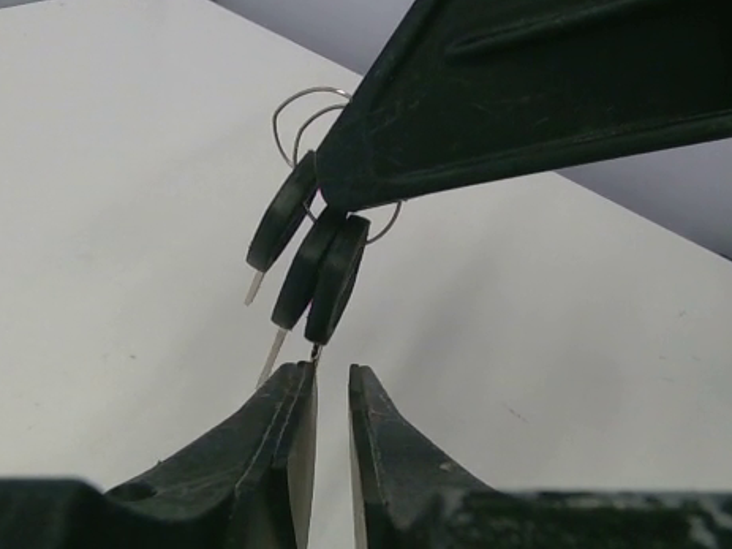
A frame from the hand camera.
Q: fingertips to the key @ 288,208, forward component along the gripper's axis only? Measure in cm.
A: 1.6 centimetres
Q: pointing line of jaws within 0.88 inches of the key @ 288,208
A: No
